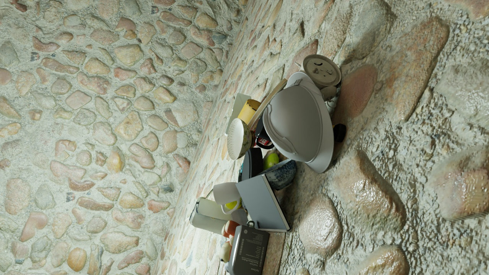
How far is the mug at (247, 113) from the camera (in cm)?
135.8
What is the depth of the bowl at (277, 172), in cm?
91.7
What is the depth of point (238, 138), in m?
1.171
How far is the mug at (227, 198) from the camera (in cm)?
119.4
